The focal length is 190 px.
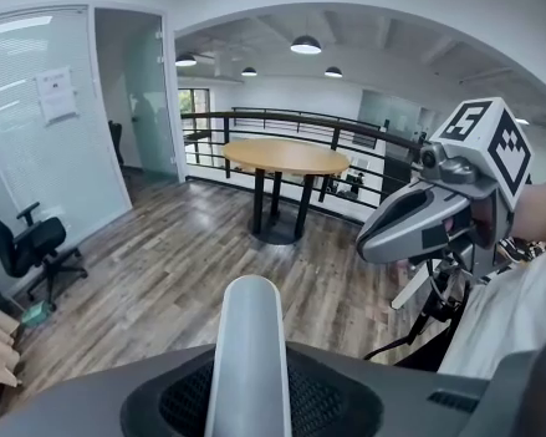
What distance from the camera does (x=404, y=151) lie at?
543.6cm

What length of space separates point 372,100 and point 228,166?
6.315 metres

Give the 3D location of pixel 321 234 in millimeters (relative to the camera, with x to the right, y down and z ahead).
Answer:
(479, 152, 1846)

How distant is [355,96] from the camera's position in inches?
237.68

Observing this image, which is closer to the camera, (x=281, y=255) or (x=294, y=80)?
(x=281, y=255)

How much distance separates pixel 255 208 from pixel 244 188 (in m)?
0.988

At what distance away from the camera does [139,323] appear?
869 millimetres

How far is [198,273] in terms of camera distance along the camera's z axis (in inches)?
50.12

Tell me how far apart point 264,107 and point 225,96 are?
6.001 feet

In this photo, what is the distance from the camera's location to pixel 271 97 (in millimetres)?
6957

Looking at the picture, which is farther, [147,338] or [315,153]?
[315,153]

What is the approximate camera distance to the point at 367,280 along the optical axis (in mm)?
1397

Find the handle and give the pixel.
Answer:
(250, 406)

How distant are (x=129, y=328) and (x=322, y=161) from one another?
1.672 m

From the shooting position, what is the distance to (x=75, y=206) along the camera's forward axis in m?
1.308

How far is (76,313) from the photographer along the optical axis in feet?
2.581

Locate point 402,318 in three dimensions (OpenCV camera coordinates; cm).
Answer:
(96.0, 67.1, 112.2)

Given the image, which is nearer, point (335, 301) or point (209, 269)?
point (335, 301)
